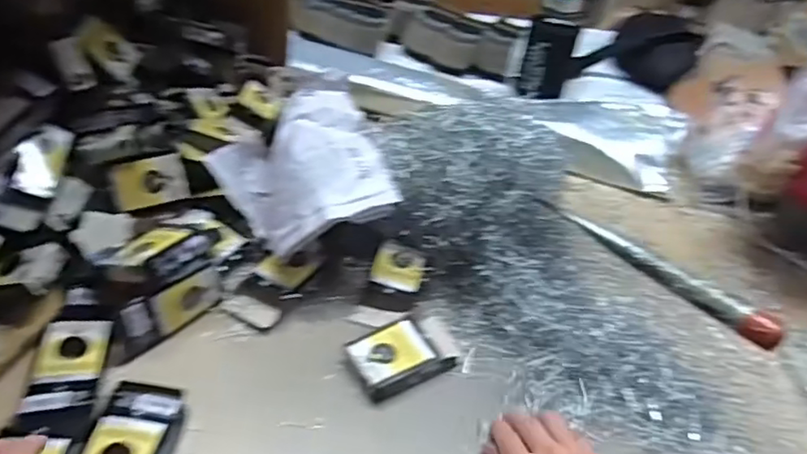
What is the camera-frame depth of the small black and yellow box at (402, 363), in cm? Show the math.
Opposite edges: (356, 376), (450, 333)
True size parallel to the image plane ≈ 9.2 cm
Size in the image = sqrt((450 - 356)^2 + (376 - 333)^2) = 103 px
Focal length ≈ 620 px
Distance from the camera = focal length * true size / size in the image = 620 * 9.2 / 103 = 55.4 cm
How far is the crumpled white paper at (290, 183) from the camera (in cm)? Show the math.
Opposite edges: (228, 200), (361, 113)
True size parallel to the image plane ≈ 16.2 cm
Size in the image = sqrt((361 - 228)^2 + (200 - 113)^2) = 159 px
Distance from the camera = focal length * true size / size in the image = 620 * 16.2 / 159 = 63.2 cm
